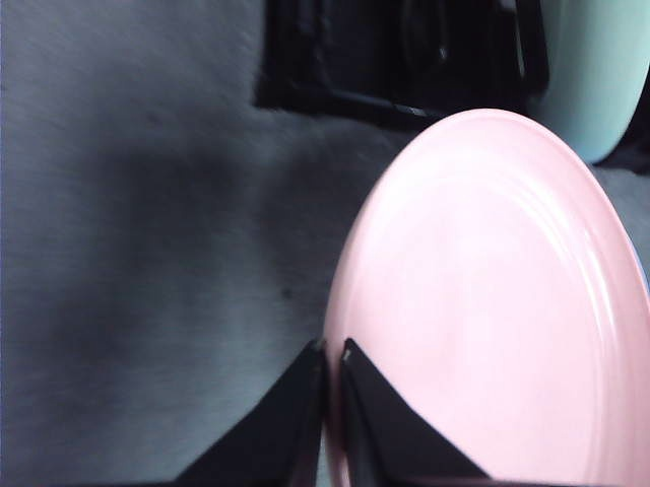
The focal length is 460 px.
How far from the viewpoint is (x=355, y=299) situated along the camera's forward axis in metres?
0.153

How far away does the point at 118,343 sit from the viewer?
0.734ft

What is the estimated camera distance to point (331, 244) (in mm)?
281

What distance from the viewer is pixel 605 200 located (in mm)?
227

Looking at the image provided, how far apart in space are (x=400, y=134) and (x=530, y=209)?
0.419 feet

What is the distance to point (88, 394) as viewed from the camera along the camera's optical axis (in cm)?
21.4

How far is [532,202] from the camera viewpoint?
21.8 cm

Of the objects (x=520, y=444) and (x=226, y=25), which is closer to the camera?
(x=520, y=444)

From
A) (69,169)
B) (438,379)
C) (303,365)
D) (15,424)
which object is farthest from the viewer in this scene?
(69,169)

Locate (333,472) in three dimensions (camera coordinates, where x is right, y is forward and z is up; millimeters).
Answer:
(0, 107, -53)

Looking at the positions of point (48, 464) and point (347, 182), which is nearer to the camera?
point (48, 464)

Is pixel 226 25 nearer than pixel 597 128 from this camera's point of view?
No

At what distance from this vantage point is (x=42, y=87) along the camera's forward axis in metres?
0.234

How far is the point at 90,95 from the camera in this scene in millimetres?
243

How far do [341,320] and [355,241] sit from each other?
25mm

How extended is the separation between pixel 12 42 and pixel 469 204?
240 millimetres

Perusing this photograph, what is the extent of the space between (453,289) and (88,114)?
0.202 meters

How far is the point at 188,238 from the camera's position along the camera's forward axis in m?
0.248

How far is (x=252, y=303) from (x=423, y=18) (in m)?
0.193

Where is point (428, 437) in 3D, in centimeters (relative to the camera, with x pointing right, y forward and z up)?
(1.6, 7.7, -3.2)

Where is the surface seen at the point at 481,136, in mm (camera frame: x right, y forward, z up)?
(63, 194, 45)

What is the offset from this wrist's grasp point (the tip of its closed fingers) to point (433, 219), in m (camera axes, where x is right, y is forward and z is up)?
(0.039, 0.062, 0.039)

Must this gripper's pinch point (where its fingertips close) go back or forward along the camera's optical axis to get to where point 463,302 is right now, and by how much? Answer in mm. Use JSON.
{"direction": "forward", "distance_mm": 68}

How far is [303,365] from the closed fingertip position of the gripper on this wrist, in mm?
19

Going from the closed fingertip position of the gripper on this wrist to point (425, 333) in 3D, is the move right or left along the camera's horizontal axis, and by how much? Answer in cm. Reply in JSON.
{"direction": "right", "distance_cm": 3.4}

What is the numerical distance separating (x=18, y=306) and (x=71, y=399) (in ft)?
0.159

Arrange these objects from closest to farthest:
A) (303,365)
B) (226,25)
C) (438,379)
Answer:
(303,365)
(438,379)
(226,25)
